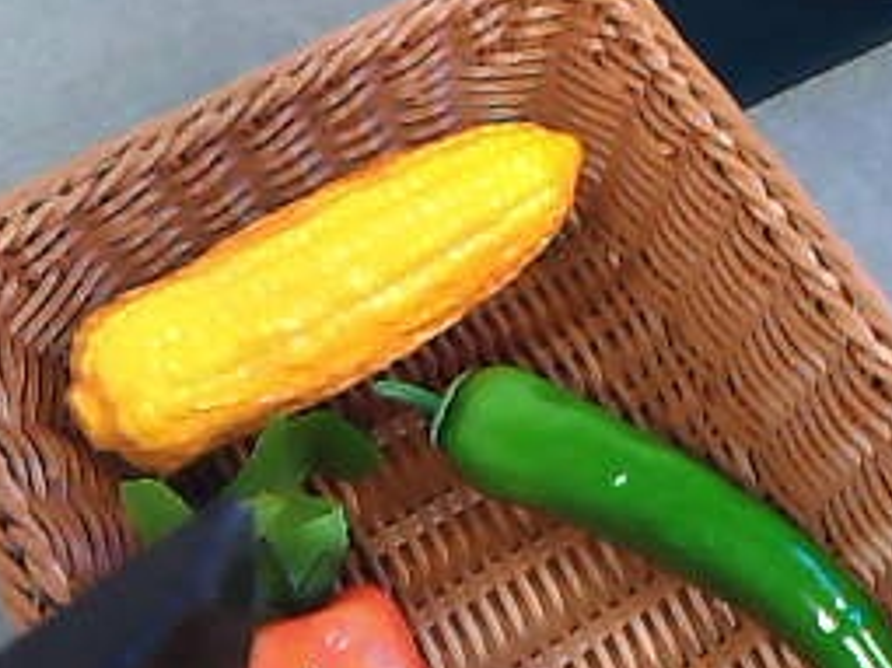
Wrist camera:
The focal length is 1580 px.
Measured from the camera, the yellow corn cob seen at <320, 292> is 37.8cm away.
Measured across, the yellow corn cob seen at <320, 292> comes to 4.5cm.
